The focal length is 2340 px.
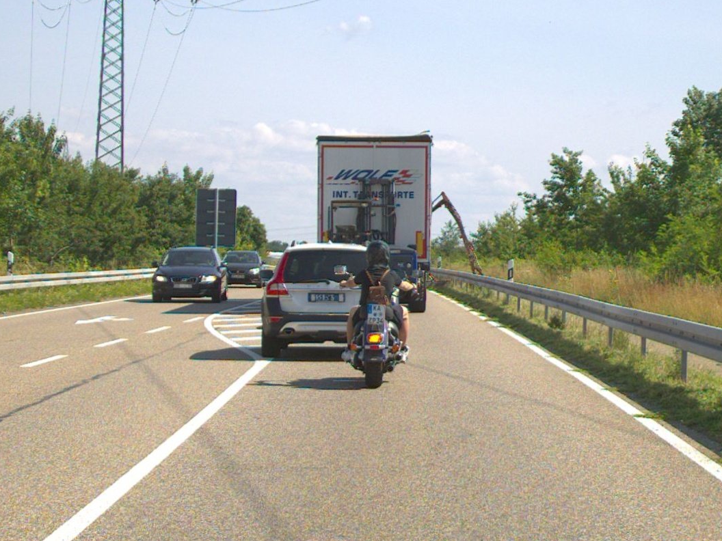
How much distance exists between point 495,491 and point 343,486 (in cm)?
98

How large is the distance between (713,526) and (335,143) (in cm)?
4014

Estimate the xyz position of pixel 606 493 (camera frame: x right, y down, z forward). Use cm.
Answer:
(152, 137, 1451)

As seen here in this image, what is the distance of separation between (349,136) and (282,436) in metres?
34.3

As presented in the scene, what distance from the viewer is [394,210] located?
5264cm

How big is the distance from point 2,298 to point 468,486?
36577 millimetres

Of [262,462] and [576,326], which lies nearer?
[262,462]

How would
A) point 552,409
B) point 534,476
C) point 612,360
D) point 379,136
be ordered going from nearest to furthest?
1. point 534,476
2. point 552,409
3. point 612,360
4. point 379,136

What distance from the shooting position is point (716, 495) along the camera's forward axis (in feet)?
47.1

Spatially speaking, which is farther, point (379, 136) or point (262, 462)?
point (379, 136)

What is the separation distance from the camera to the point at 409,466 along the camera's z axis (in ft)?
52.5

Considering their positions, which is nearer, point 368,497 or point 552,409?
point 368,497

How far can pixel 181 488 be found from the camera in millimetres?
14594

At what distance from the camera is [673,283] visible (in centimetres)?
5365

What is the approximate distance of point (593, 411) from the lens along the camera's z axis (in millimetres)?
21453

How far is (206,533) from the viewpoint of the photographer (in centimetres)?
1231

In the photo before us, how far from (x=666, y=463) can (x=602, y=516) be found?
3.33 m

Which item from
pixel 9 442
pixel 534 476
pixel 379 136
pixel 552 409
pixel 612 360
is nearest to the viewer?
pixel 534 476

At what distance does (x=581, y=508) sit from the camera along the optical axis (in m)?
13.6

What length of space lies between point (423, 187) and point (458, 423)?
32.9m

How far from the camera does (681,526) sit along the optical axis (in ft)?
42.0

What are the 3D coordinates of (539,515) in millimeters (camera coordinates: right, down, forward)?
(1021, 1390, 13350)

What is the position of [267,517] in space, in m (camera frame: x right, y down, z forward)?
(-0.52, 1.37, 13.06)
